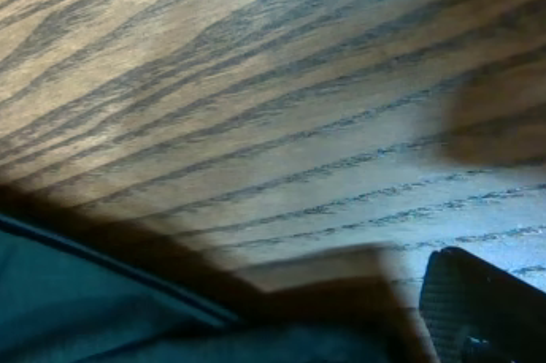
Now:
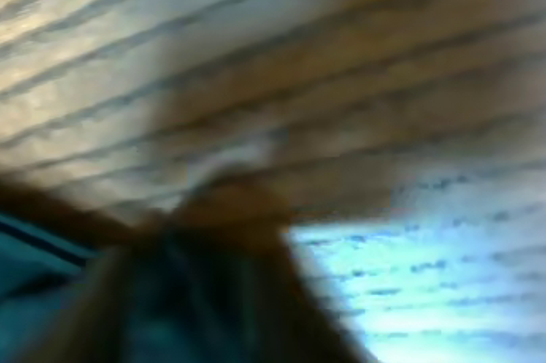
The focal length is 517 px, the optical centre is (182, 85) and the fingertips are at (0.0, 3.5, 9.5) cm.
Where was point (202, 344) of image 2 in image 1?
out of view
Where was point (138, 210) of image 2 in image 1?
[266, 273]
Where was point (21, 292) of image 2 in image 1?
[173, 335]
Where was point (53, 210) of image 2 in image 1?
[196, 268]
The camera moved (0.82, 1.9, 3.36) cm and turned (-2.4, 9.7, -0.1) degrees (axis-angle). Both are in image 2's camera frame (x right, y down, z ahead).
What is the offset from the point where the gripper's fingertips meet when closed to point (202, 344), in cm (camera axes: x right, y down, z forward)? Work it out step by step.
In image 1: out of view, so can't triangulate
Depth by eye ≈ 11.1 cm
Right of the camera = (x − centre x) × depth ÷ focal length = (202 − 182) × 11.1 ÷ 517 = 0.4 cm
Down from the camera = (y − centre y) × depth ÷ focal length = (344 − 85) × 11.1 ÷ 517 = 5.6 cm
Offset = (right, down, depth) − fingertips = (0.4, 5.6, 11.1) − (0.0, 3.5, 9.5) = (0.4, 2.1, 1.6) cm
Between the fingers? no
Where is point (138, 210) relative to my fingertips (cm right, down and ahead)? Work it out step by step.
In image 1: (266, 273)
Lens distortion: small
Without the rotation = (266, 273) rotated by (2.4, -9.7, 0.1) degrees = (177, 247)
Parallax in x = 177 − 138 = 39 px
Pixels from centre = 177 − 182 = -5 px
Depth = (focal length × move right − pixels from centre × move ahead) ÷ parallax = (517 × 0.82 − (-5) × 3.36) ÷ 39 = (423.94 − (-16.8)) ÷ 39 = 440.74 ÷ 39 = 11.3 cm
Right of the camera = (x − centre x) × depth ÷ focal length = (138 − 182) × 11.3 ÷ 517 = -1.0 cm
Down from the camera = (y − centre y) × depth ÷ focal length = (210 − 85) × 11.3 ÷ 517 = 2.7 cm
Offset = (right, down, depth) − fingertips = (-1.0, 2.7, 11.3) − (0.0, 3.5, 9.5) = (-1.0, -0.8, 1.8) cm
Between the fingers? no
